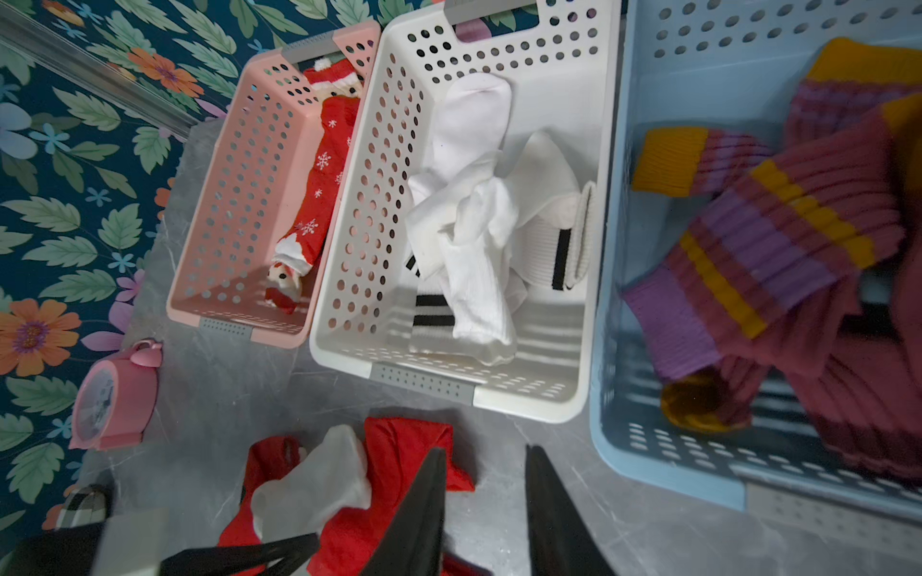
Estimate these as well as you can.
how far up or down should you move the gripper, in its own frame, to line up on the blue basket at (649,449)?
Shift 60 mm down.
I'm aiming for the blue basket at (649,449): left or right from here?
Easy: right.
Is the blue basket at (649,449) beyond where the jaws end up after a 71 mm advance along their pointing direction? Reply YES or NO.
NO
